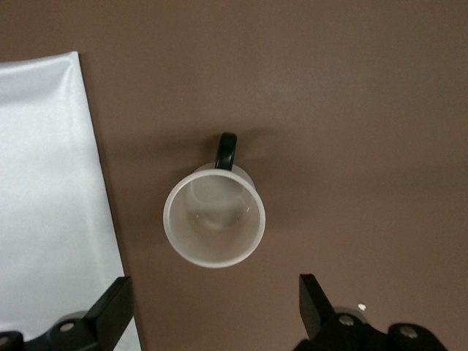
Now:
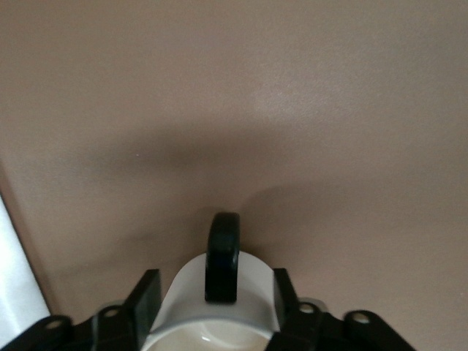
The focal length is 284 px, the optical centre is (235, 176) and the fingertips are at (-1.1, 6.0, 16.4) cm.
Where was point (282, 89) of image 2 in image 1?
[277, 73]
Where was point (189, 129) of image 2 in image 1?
[216, 85]
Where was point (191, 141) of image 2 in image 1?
[216, 93]
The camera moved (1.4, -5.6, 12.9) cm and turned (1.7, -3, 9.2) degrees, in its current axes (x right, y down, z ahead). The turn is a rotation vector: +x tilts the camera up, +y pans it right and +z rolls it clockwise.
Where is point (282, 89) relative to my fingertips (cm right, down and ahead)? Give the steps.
In image 1: (277, 73)
Lens distortion: small, but there's too little parallax to triangulate reliably
Depth by eye: about 18.8 cm
Right of the camera = (x - centre x) * depth / focal length = (282 - 235) * 18.8 / 284 = 3.1 cm
Down from the camera = (y - centre y) * depth / focal length = (89 - 176) * 18.8 / 284 = -5.8 cm
From the fingertips = (right, down, depth) - fingertips = (3.1, -5.8, 18.8) - (-1.1, 6.0, 16.4) = (4.2, -11.8, 2.4) cm
If I closed now, would that point be between the fingertips? no
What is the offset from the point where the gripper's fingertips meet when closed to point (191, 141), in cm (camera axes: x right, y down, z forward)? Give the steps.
In image 1: (216, 93)
Lens distortion: small
With the camera's turn undone = (216, 93) rotated by (-1.7, 3, -9.2) degrees = (219, 105)
Disparity in y = 105 - 141 = -36 px
Pixels from centre = 105 - 176 = -71 px
Depth = (focal length * move down - pixels from centre * move ahead) / disparity = (284 * (-5.6) - (-71) * 12.9) / (-36) = (-1590.4 - (-915.9)) / (-36) = -674.5 / (-36) = 18.7 cm
Right of the camera = (x - centre x) * depth / focal length = (191 - 235) * 18.7 / 284 = -2.9 cm
Down from the camera = (y - centre y) * depth / focal length = (141 - 176) * 18.7 / 284 = -2.3 cm
From the fingertips = (right, down, depth) - fingertips = (-2.9, -2.3, 18.7) - (-1.1, 6.0, 16.4) = (-1.8, -8.3, 2.3) cm
If I closed now, would that point be between the fingertips? no
